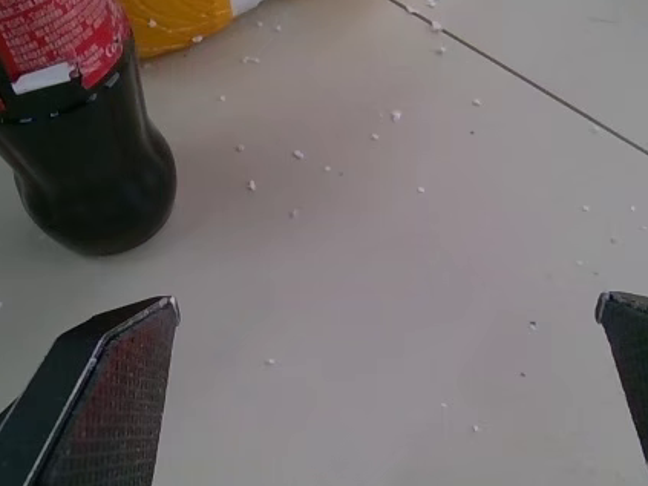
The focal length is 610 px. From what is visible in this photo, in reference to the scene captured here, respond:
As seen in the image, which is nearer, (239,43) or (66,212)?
(66,212)

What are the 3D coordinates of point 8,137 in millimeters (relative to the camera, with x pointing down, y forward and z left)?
(-31, 173, 91)

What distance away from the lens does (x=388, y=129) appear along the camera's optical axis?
0.919 ft

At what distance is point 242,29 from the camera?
0.310 meters

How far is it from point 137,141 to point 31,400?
152 mm

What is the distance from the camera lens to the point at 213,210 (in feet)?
0.819

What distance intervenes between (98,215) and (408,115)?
0.488 feet

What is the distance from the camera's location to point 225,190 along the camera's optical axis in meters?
0.256

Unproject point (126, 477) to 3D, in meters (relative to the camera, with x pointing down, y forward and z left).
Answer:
(0.030, 0.073, 0.025)

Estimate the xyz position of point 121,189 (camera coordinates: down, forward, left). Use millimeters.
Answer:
(-18, 207, 70)

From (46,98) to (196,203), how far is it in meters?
0.093

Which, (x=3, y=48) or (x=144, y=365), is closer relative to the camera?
(x=144, y=365)

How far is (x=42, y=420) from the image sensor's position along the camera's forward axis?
61mm

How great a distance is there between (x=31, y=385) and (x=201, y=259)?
0.170 m

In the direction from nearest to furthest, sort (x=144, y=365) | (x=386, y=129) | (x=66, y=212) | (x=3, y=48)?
(x=144, y=365)
(x=3, y=48)
(x=66, y=212)
(x=386, y=129)

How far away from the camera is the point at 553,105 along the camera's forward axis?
0.293m

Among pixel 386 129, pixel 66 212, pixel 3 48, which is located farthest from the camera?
pixel 386 129

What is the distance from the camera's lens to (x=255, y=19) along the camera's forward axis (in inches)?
12.37

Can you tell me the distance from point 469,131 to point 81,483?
0.250m

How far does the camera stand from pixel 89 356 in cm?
7.1

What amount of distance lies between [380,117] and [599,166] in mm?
99

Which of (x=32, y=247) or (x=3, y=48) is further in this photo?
(x=32, y=247)

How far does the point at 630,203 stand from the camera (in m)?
0.263
